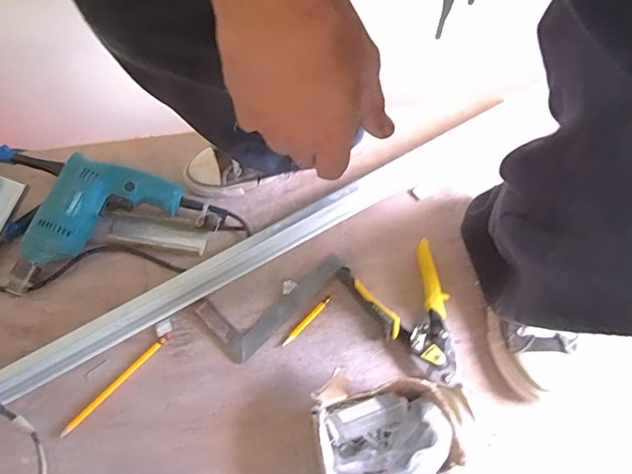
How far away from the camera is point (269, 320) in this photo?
609 millimetres

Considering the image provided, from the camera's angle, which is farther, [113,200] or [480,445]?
[113,200]

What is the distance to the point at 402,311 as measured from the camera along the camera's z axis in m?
0.64

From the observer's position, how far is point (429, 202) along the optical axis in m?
0.72

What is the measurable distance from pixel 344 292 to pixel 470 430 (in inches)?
8.88

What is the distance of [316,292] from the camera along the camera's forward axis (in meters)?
0.63

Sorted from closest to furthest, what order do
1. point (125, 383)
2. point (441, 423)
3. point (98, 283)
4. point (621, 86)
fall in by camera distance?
point (621, 86) → point (441, 423) → point (125, 383) → point (98, 283)

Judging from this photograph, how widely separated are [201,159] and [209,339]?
27.4 centimetres

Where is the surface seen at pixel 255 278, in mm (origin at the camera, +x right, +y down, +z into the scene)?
(-85, 58, 637)

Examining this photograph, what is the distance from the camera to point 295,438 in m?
0.55

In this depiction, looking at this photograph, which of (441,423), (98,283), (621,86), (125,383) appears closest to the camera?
(621,86)

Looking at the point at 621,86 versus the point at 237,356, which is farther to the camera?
the point at 237,356

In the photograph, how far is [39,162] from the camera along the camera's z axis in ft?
2.28

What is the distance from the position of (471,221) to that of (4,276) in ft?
2.06

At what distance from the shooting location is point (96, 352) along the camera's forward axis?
574mm

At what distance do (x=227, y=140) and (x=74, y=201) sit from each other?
25.8 cm

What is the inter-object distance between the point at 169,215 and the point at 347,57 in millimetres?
473

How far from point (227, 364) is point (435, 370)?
0.26 metres

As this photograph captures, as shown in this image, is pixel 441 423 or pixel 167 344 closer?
pixel 441 423

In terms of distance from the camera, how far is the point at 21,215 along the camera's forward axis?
640 millimetres

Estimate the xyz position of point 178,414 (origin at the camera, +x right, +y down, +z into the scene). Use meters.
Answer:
(-0.170, 0.218, 0.550)

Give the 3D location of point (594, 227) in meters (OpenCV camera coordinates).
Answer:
(0.195, -0.007, 0.342)

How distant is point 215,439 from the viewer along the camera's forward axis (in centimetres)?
54.1
